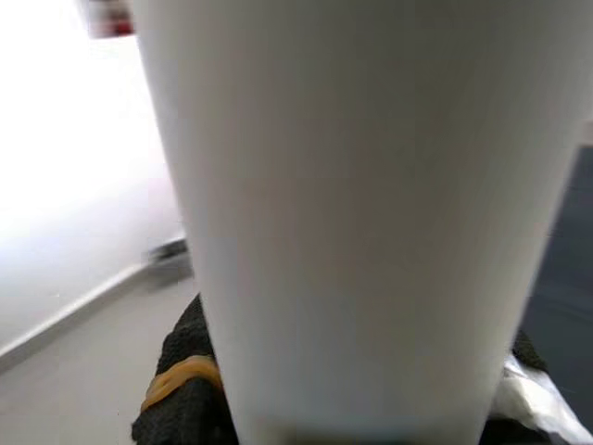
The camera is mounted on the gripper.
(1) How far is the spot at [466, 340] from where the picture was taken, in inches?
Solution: Approximately 2.8 inches.
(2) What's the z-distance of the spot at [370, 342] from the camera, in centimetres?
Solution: I'd say 6.7 centimetres.
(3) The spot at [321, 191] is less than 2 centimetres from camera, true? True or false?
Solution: false
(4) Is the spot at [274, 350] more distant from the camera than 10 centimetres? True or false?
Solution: false
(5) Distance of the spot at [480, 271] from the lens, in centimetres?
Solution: Roughly 6.2 centimetres.
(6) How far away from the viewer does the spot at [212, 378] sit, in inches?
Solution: The depth is 2.8 inches.
